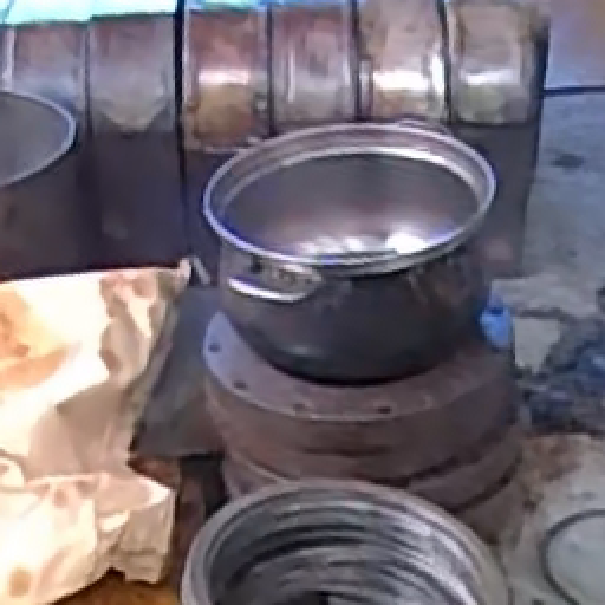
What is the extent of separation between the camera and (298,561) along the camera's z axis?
1044 mm

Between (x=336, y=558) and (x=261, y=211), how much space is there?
1.032 feet

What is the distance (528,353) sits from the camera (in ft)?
4.741

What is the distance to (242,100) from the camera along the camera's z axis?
1475mm

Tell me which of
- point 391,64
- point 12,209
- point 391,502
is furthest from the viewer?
point 391,64

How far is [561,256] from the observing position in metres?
1.623

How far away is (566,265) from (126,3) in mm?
572

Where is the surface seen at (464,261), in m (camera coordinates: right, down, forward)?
(0.122, -0.031, 1.082)

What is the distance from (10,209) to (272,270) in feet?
0.885

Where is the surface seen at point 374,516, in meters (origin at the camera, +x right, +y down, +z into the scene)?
(0.051, 0.150, 1.029)

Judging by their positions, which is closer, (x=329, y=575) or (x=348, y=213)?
(x=329, y=575)

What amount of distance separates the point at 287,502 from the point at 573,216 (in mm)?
767

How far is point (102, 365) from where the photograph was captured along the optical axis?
1.126 m

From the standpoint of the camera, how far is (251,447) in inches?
43.55

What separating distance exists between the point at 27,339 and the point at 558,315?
0.582 meters

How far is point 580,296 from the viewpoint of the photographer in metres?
1.493

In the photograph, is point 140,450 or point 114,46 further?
point 114,46

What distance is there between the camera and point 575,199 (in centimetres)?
176.1

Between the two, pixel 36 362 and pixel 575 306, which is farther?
pixel 575 306

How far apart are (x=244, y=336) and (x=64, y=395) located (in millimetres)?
143

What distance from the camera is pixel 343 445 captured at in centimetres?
104.9

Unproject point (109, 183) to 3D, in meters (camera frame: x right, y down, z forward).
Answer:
(-0.193, -0.120, 1.433)

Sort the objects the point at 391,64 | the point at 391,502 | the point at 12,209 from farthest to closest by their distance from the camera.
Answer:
1. the point at 391,64
2. the point at 12,209
3. the point at 391,502
